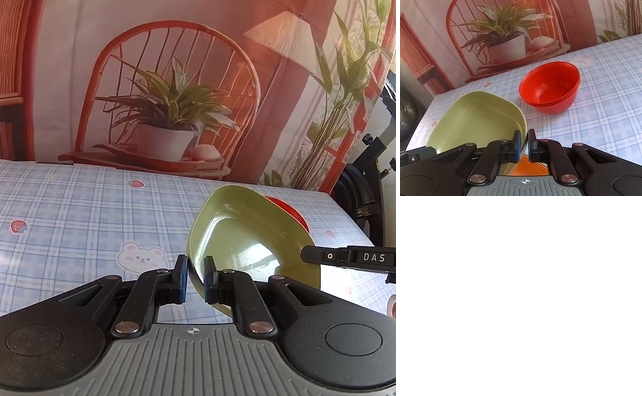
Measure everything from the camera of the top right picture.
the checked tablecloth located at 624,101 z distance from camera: 0.24 m
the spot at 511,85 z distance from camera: 0.44 m
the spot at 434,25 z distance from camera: 0.49 m
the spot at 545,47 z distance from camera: 0.56 m
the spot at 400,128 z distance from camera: 1.06 m
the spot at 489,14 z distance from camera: 0.47 m
